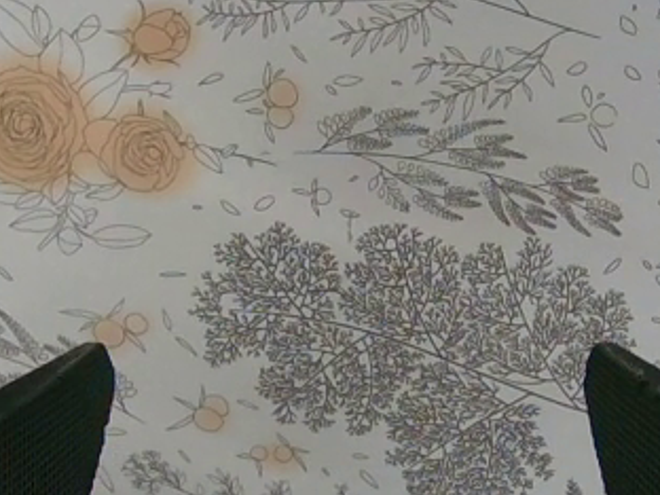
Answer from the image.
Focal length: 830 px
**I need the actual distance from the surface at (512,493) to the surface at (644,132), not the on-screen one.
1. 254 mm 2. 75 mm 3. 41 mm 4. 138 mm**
4.

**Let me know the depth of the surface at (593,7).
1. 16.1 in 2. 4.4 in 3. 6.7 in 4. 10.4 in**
4.

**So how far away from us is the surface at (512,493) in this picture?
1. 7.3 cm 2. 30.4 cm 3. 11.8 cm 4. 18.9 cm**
2.

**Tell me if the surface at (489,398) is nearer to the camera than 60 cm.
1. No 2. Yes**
2.

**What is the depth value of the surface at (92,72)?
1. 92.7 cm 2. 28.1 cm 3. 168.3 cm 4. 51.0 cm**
2.

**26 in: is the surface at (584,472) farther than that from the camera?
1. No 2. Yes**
1.

